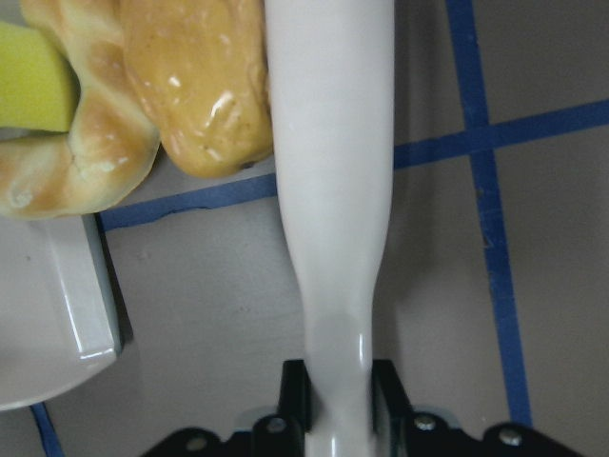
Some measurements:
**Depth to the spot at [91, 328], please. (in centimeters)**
around 22.1 cm

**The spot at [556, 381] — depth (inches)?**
around 7.9 in

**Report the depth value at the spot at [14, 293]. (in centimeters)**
around 22.2 cm

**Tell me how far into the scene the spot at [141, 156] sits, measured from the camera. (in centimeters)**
around 17.8 cm

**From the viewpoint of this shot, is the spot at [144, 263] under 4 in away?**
nope

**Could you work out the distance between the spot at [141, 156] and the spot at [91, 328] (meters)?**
around 0.100 m

